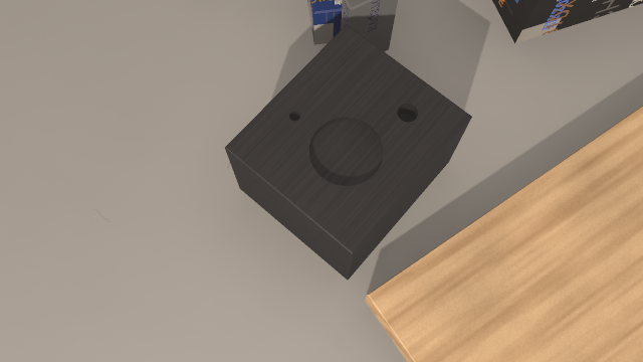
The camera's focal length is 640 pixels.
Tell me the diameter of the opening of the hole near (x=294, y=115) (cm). approx. 0.4 cm
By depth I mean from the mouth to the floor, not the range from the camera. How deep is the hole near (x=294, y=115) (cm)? approx. 0.3 cm
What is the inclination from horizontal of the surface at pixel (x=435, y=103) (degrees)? approx. 0 deg
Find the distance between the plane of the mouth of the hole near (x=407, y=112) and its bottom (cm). approx. 0.9 cm
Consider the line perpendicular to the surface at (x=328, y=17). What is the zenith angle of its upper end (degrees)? approx. 89 deg
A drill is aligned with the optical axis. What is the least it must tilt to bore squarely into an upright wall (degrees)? approx. 70 deg
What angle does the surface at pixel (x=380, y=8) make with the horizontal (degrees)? approx. 90 deg
